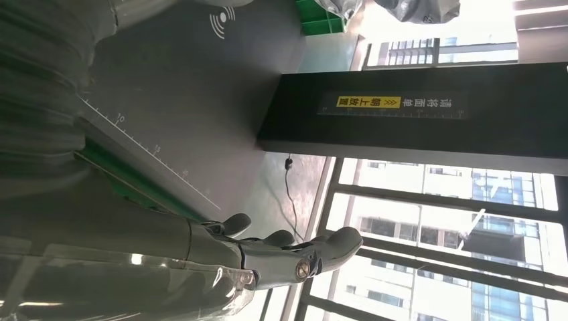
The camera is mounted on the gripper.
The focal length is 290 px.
Please report the distance between the lens and the spot at pixel (131, 186). (Unit: mm) Don't use digits.
=> Two hundred seventy-two millimetres.
how far is the spot at pixel (190, 211) from the spot at pixel (131, 186) in real life
(Unit: mm) Don't use digits.
=> Eighty-eight millimetres.
In this picture, how far from the camera is the spot at pixel (190, 211), in mm? Don't use digits.
=> Three hundred forty-six millimetres.
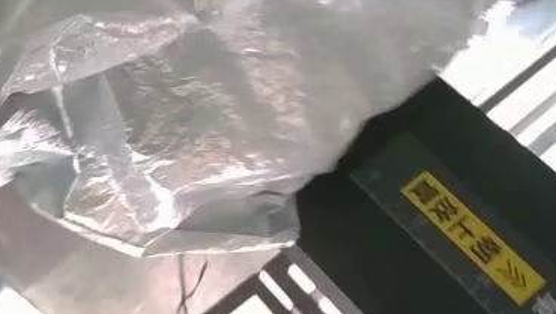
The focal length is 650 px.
Please report the distance between the lens and the spot at pixel (397, 146). (Unit: mm) Don't use digits.
=> Four hundred one millimetres.
how far is the spot at pixel (335, 187) from the spot at pixel (529, 206) in real life
(Unit: mm) Don't use digits.
=> One hundred ten millimetres.
In this picture, how far from the camera is the spot at pixel (519, 290), in mm? Don't use digits.
=> Three hundred fifty-one millimetres.
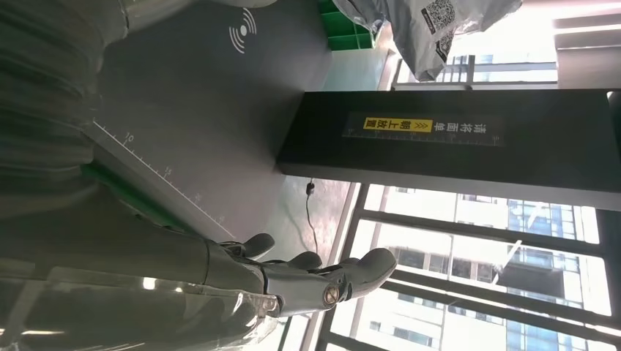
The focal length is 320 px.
Please report the distance between the lens and the spot at pixel (231, 234). (Unit: mm) Don't use digits.
=> Three hundred ninety-one millimetres.
how far is the spot at pixel (236, 233) from the spot at pixel (231, 234) in real life
(Unit: mm) Don't use digits.
=> Eleven millimetres.
In this picture, how far from the camera is the spot at pixel (236, 233), in mm? Don't use digits.
=> Four hundred two millimetres.
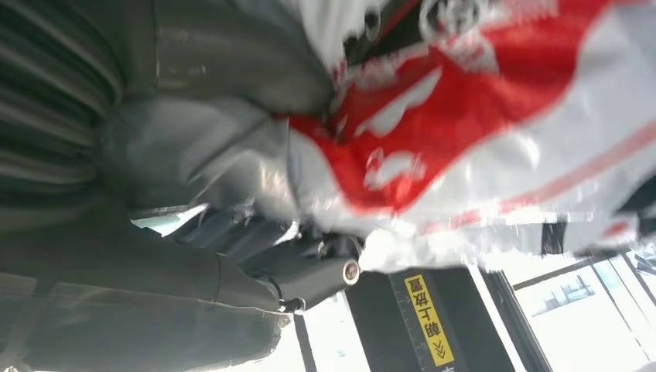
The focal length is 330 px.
Please report the distance between the lens and the spot at pixel (383, 315). (Unit: mm) Don't use digits.
=> Three hundred fifty-seven millimetres.
how far is the spot at pixel (428, 292) from the spot at pixel (383, 315) in real life
(Unit: mm) Don't use digits.
=> Fifty-seven millimetres.
In this picture, how far from the camera is the spot at pixel (383, 334), in mm? Don't use digits.
=> Three hundred forty-nine millimetres.
